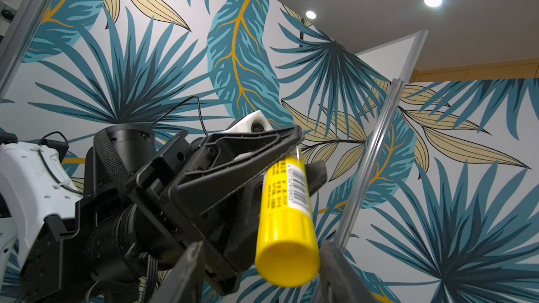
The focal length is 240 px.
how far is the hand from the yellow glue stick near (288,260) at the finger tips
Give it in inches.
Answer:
About 0.4 inches.
